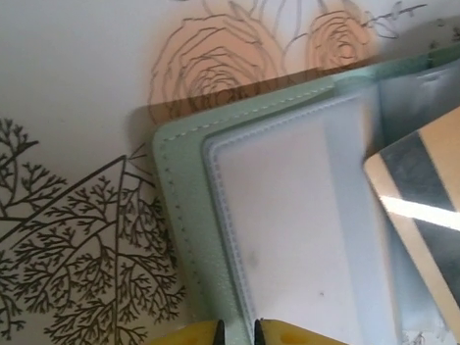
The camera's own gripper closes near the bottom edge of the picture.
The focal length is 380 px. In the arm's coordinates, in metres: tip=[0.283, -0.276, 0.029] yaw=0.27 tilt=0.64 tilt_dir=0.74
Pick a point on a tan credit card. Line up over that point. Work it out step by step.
Tan credit card: at (459, 185)
Spot straight below the gripper: (222, 322)
Gap right in the picture ≈ 0.072 m
Gap up in the picture ≈ 0.033 m
Picture right, in the arm's axes = (cos(yaw), sin(yaw)) = (cos(0.27), sin(0.27)) = (0.964, 0.267)
Picture up, in the arm's axes = (-sin(yaw), cos(yaw)) = (-0.267, 0.964)
Move = gap right * picture right + gap up * picture up = 0.072 * (0.964, 0.267) + 0.033 * (-0.267, 0.964) = (0.061, 0.051) m
Goal = tip + move = (0.283, -0.276) + (0.061, 0.051) = (0.344, -0.225) m
Length of the move = sqrt(0.061^2 + 0.051^2) = 0.080 m
Already lined up (within 0.02 m)? 0.080 >= 0.02, so no
